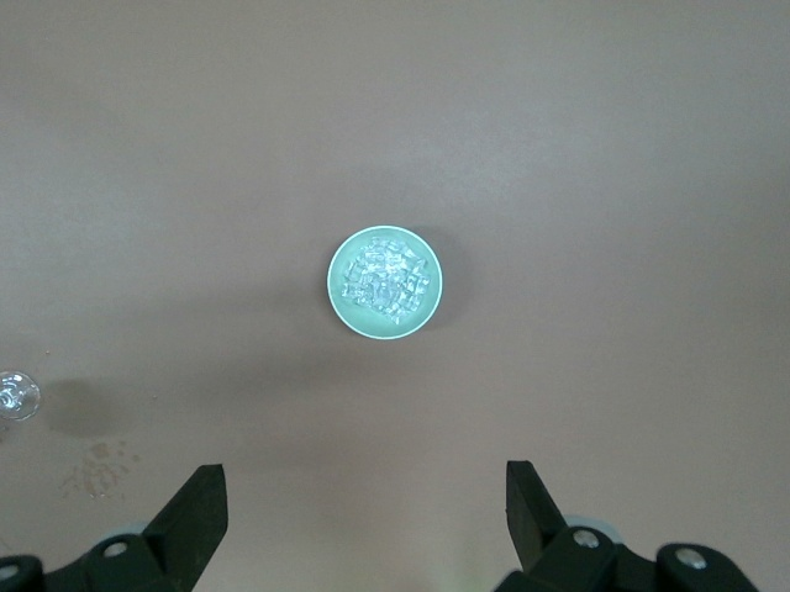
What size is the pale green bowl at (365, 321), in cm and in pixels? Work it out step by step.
Physical span ≈ 13.5 cm
Edges: (327, 282), (441, 282)
Span in the image = 441 - 327 = 114 px
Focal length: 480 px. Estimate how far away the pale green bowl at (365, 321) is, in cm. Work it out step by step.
Distance from the camera = focal length × physical span / span in the image = 480 × 13.5 / 114 = 56.8 cm
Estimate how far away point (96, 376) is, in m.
0.635
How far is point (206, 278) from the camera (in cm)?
61.1
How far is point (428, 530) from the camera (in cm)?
66.6
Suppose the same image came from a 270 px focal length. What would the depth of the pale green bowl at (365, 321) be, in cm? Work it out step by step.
Distance from the camera = focal length × physical span / span in the image = 270 × 13.5 / 114 = 32.0 cm
